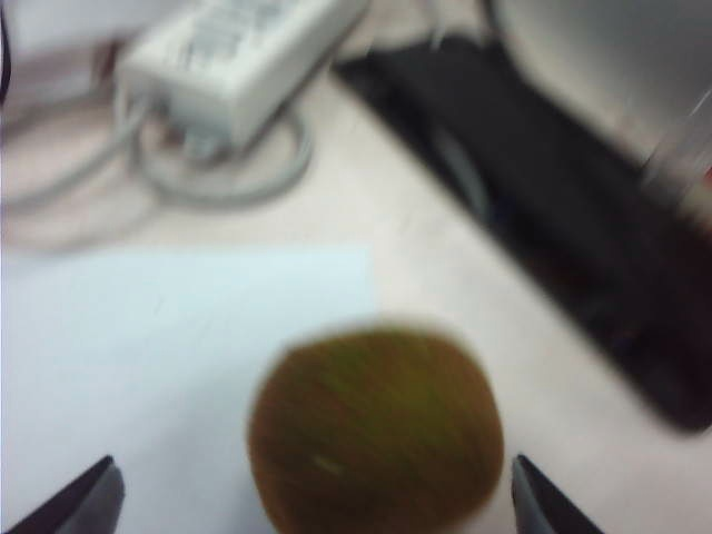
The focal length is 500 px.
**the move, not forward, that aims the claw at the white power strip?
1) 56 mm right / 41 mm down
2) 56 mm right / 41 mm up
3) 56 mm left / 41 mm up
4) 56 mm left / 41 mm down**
3

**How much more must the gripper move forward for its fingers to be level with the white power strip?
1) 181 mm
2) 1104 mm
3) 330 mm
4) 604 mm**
1

